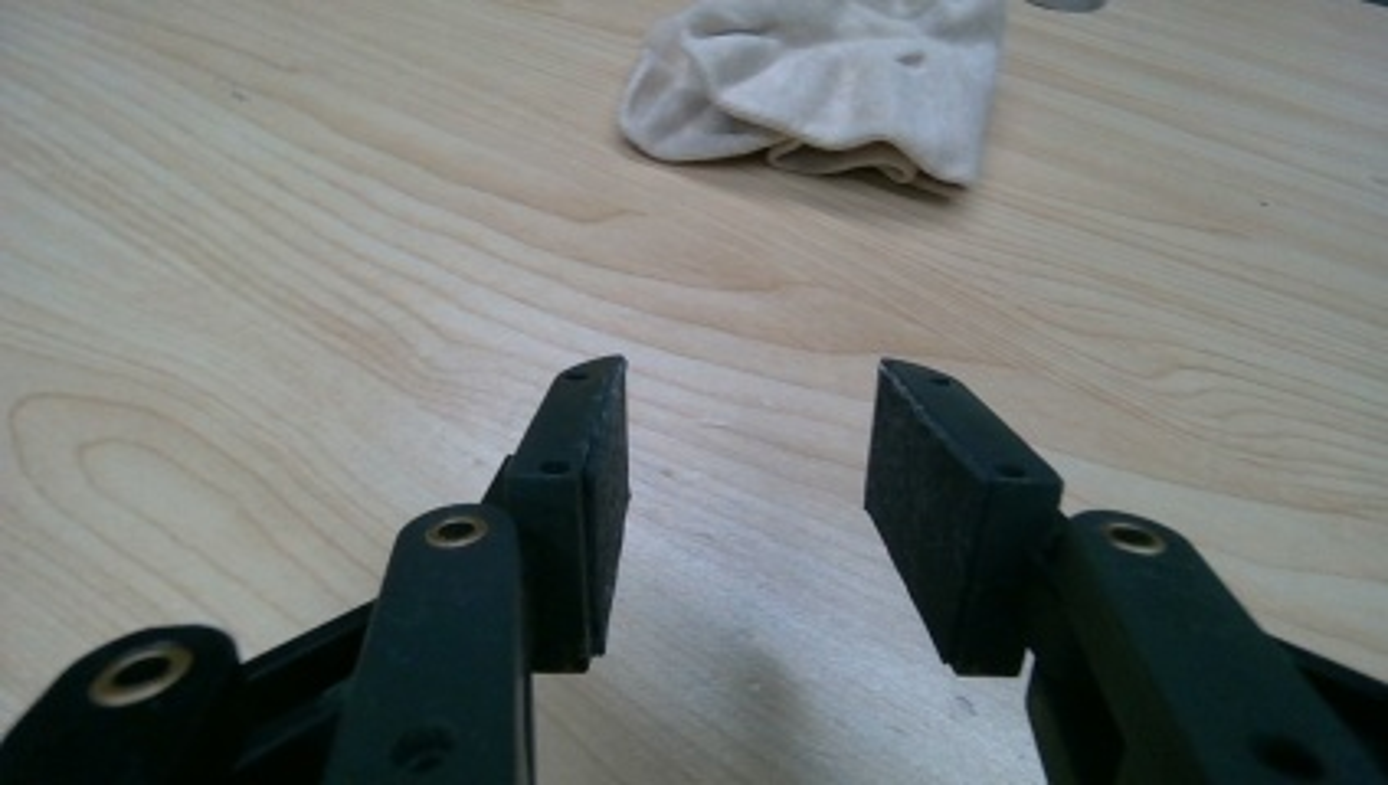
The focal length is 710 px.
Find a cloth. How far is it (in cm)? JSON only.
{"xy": [829, 83], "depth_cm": 20.8}
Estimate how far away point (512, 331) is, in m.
0.174
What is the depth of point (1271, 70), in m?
0.292
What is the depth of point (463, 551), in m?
0.066
